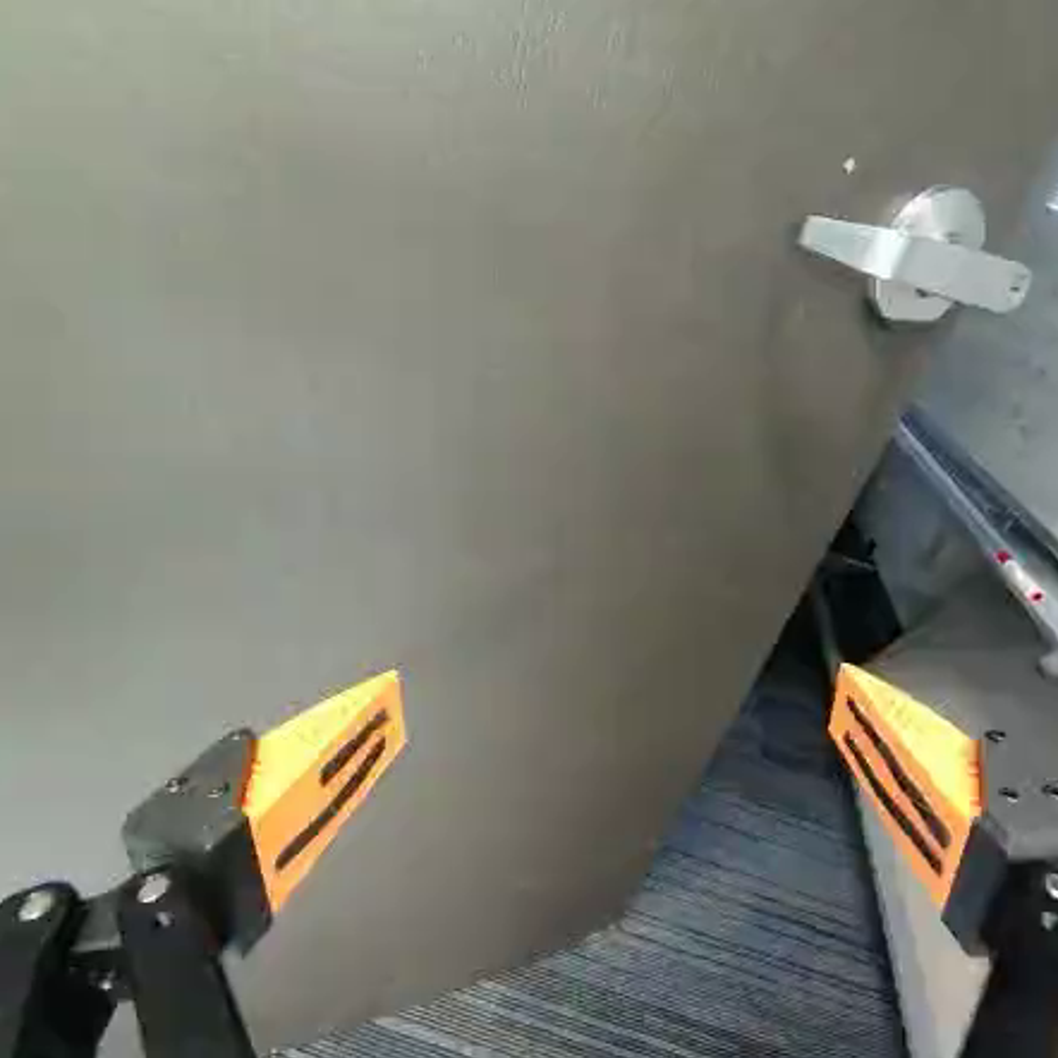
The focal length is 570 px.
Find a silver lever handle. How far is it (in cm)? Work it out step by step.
Pixel: (925, 259)
Edges: (910, 202), (921, 319)
Size in the image = sqrt((921 - 910)^2 + (319 - 202)^2) = 118 px
Physical size ≈ 6.4 cm
Depth = focal length * physical size / size in the image = 570 * 6.4 / 118 = 30.9 cm
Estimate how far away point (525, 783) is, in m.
0.519
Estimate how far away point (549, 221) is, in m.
0.246
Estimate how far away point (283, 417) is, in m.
0.249
